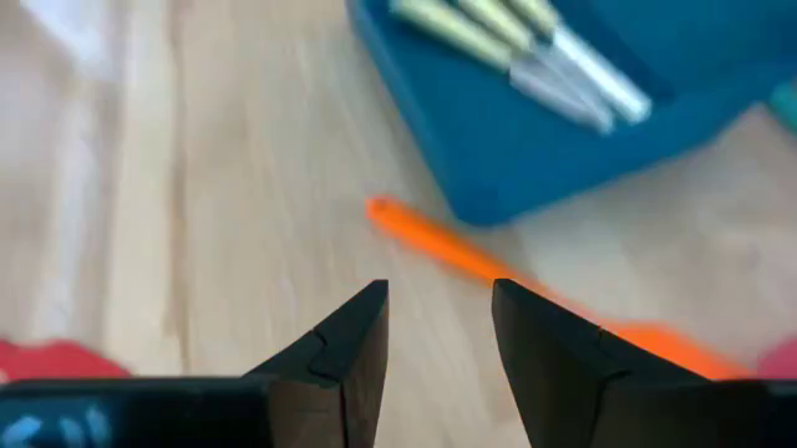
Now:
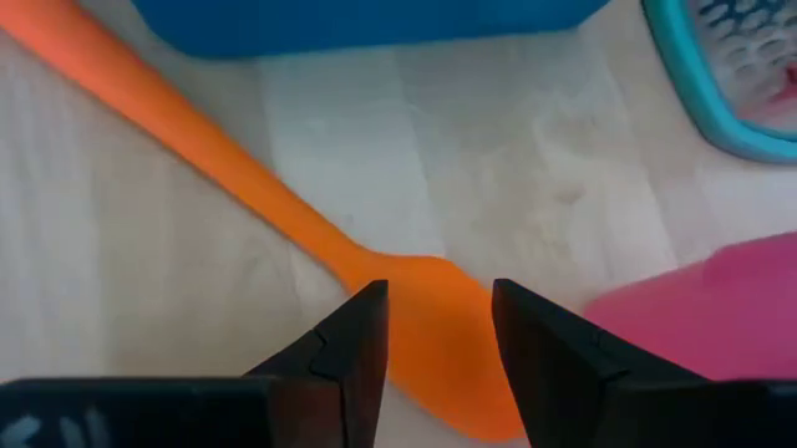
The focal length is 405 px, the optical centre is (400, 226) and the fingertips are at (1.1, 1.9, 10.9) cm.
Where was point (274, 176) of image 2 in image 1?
[536, 280]
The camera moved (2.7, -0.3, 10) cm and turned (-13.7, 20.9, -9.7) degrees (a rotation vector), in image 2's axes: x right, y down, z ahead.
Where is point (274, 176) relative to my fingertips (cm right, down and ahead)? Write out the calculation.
Match in image 1: (536, 280)
Lens distortion: small
Corrected for the turn = (536, 280) rotated by (13.7, -20.9, 9.7) degrees = (381, 191)
Disparity in x = 381 - 274 = 107 px
Pixels from centre = 381 - 400 = -19 px
Depth = (focal length · move right - pixels from centre · move ahead) / disparity = (405 · 2.7 - (-19) · 10) / 107 = (1093.5 - (-190)) / 107 = 1283.5 / 107 = 12.0 cm
Right of the camera = (x - centre x) · depth / focal length = (274 - 400) · 12.0 / 405 = -3.7 cm
Down from the camera = (y - centre y) · depth / focal length = (176 - 226) · 12.0 / 405 = -1.5 cm
From the fingertips = (right, down, depth) - fingertips = (-3.7, -1.5, 12.0) - (1.1, 1.9, 10.9) = (-4.8, -3.4, 1.1) cm
Would closing now pinch that exact spot? no
